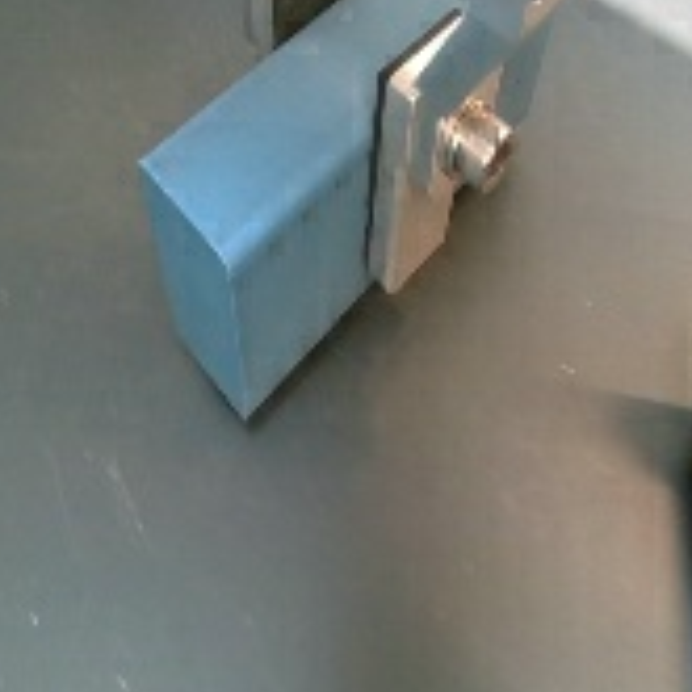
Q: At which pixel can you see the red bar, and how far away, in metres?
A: The camera can't see the red bar from here.
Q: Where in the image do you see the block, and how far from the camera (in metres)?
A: <253, 228>, 0.12 meters
